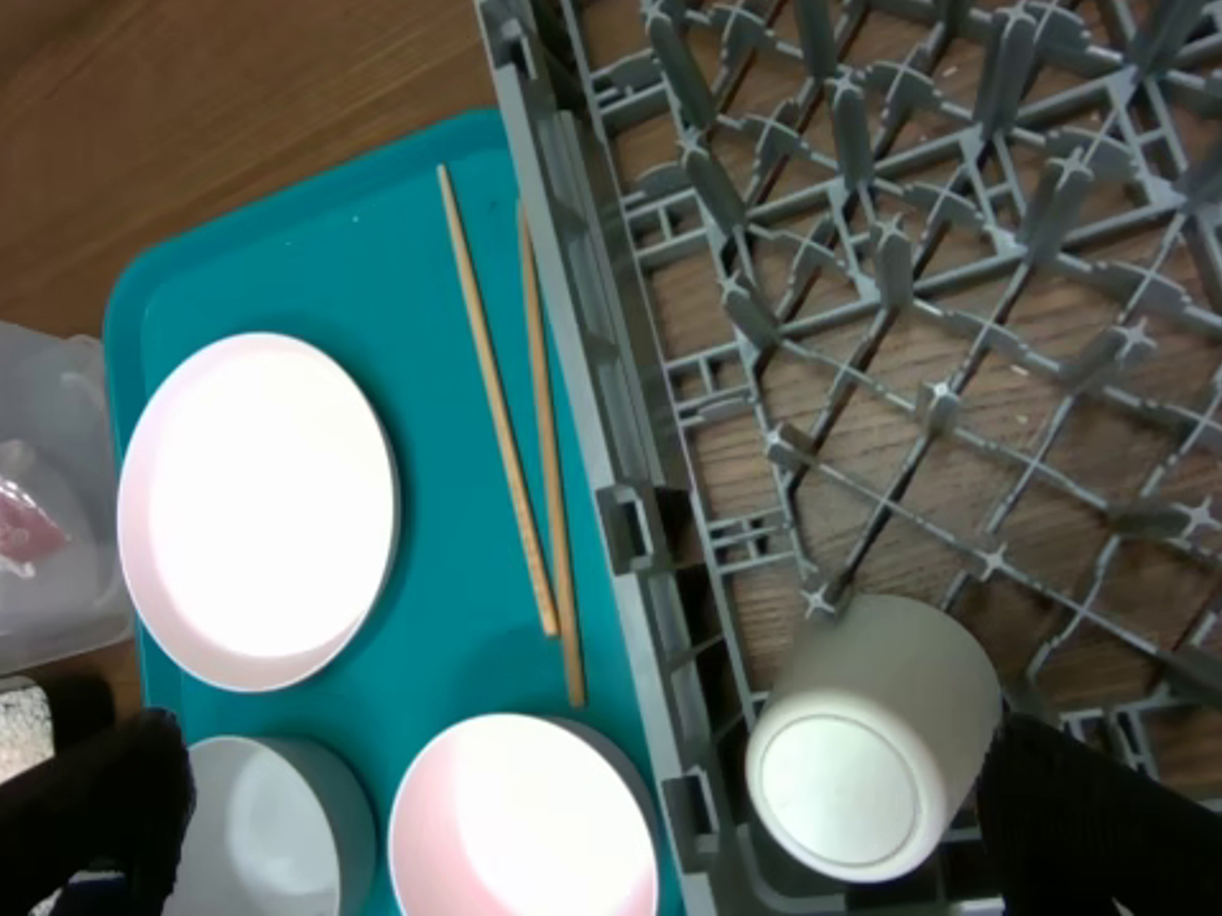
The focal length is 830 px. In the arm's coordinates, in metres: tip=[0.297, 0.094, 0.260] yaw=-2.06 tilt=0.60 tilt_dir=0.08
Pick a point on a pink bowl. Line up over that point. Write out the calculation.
Pink bowl: at (519, 812)
Spot straight below the gripper: (806, 582)
Error right in the image ≈ -0.124 m
Error up in the image ≈ -0.105 m
Image right, in the arm's axes = (cos(yaw), sin(yaw)) = (cos(-2.06), sin(-2.06)) = (-0.470, -0.883)
Image up, in the arm's axes = (-sin(yaw), cos(yaw)) = (0.883, -0.470)
Move = error right × image right + error up × image up = -0.124 × (-0.470, -0.883) + (-0.105) × (0.883, -0.470) = (-0.034, 0.159) m
Target = tip + move = (0.297, 0.094) + (-0.034, 0.159) = (0.263, 0.253) m
Length of the move = √((-0.034)² + 0.159²) = 0.163 m
Already lined up (within 0.02 m)? 0.163 ≥ 0.02, so no
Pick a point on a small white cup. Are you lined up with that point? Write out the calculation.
Small white cup: at (881, 715)
Spot straight below the gripper: (806, 582)
Error right in the image ≈ 0.030 m
Error up in the image ≈ -0.027 m
Image right, in the arm's axes = (cos(yaw), sin(yaw)) = (cos(-2.06), sin(-2.06)) = (-0.470, -0.883)
Image up, in the arm's axes = (-sin(yaw), cos(yaw)) = (0.883, -0.470)
Move = error right × image right + error up × image up = 0.030 × (-0.470, -0.883) + (-0.027) × (0.883, -0.470) = (-0.038, -0.014) m
Target = tip + move = (0.297, 0.094) + (-0.038, -0.014) = (0.259, 0.080) m
Length of the move = √((-0.038)² + (-0.014)²) = 0.040 m
Lined up (within 0.02 m)? 0.040 ≥ 0.02, so no
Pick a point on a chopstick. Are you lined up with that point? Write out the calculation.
Chopstick: at (450, 202)
Spot straight below the gripper: (806, 582)
Error right in the image ≈ -0.172 m
Error up in the image ≈ 0.183 m
Image right, in the arm's axes = (cos(yaw), sin(yaw)) = (cos(-2.06), sin(-2.06)) = (-0.470, -0.883)
Image up, in the arm's axes = (-sin(yaw), cos(yaw)) = (0.883, -0.470)
Move = error right × image right + error up × image up = -0.172 × (-0.470, -0.883) + 0.183 × (0.883, -0.470) = (0.242, 0.066) m
Target = tip + move = (0.297, 0.094) + (0.242, 0.066) = (0.539, 0.160) m
Length of the move = √(0.242² + 0.066²) = 0.251 m
Lined up (within 0.02 m)? 0.251 ≥ 0.02, so no
